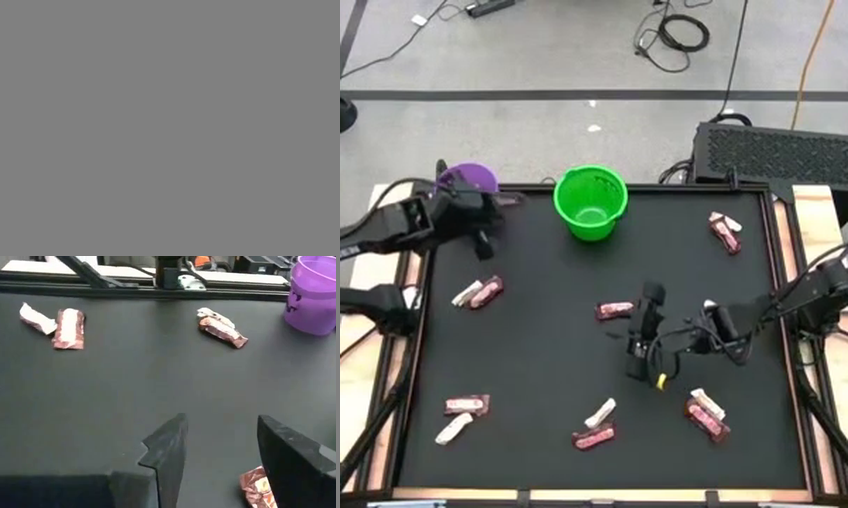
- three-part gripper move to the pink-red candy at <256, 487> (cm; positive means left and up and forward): -4.0, -11.2, +7.1
